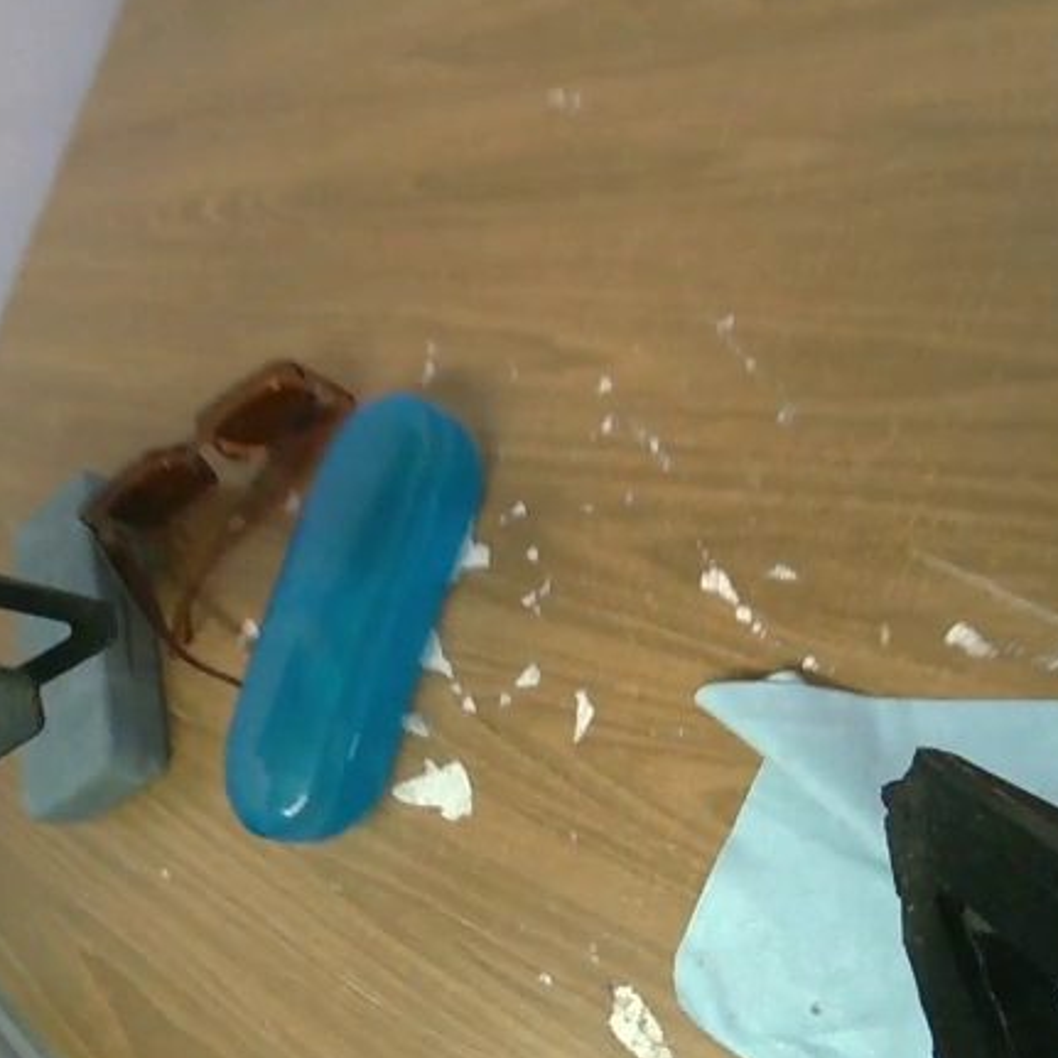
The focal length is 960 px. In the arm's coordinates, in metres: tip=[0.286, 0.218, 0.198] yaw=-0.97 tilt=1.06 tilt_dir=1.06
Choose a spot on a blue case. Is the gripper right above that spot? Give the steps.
Blue case: at (391, 504)
Where the gripper would land: (914, 881)
Gap right in the image ~ -0.133 m
Gap up in the image ~ 0.124 m
Image right, in the arm's axes = (cos(yaw), sin(yaw)) = (cos(-0.97), sin(-0.97)) = (0.565, -0.825)
Image up, in the arm's axes = (-sin(yaw), cos(yaw)) = (0.825, 0.565)
Move = gap right * image right + gap up * image up = -0.133 * (0.565, -0.825) + 0.124 * (0.825, 0.565) = (0.027, 0.180) m
Goal = tip + move = (0.286, 0.218) + (0.027, 0.180) = (0.313, 0.398) m
Distance to move = sqrt(0.027**2 + 0.180**2) = 0.182 m
Lined up (within 0.02 m)? 0.182 >= 0.02, so no
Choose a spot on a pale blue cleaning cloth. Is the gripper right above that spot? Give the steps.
Pale blue cleaning cloth: at (791, 970)
Where the gripper would land: (914, 881)
Gap right in the image ~ -0.033 m
Gap up in the image ~ -0.020 m
Image right, in the arm's axes = (cos(yaw), sin(yaw)) = (cos(-0.97), sin(-0.97)) = (0.565, -0.825)
Image up, in the arm's axes = (-sin(yaw), cos(yaw)) = (0.825, 0.565)
Move = gap right * image right + gap up * image up = -0.033 * (0.565, -0.825) + (-0.020) * (0.825, 0.565) = (-0.035, 0.016) m
Goal = tip + move = (0.286, 0.218) + (-0.035, 0.016) = (0.251, 0.234) m
Distance to move = sqrt((-0.035)**2 + 0.016**2) = 0.038 m
Lined up (within 0.02 m)? 0.038 >= 0.02, so no
